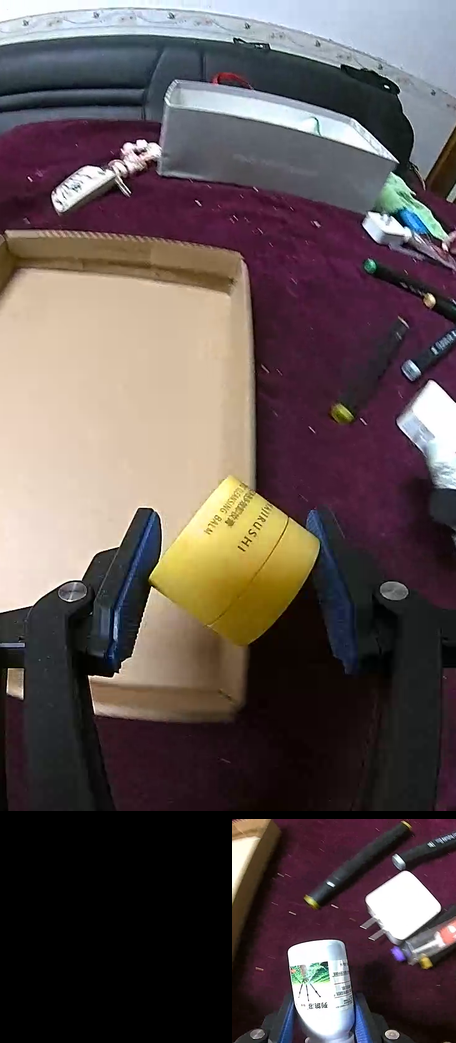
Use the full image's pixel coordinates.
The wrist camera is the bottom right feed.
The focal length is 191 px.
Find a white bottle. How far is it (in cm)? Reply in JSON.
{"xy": [321, 983], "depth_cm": 9.3}
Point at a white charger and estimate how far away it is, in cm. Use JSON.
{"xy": [404, 904], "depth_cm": 13.7}
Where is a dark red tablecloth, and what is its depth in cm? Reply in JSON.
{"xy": [333, 841], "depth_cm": 19.7}
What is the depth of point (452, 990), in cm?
13.4
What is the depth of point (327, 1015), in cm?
9.1
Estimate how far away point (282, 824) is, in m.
0.23
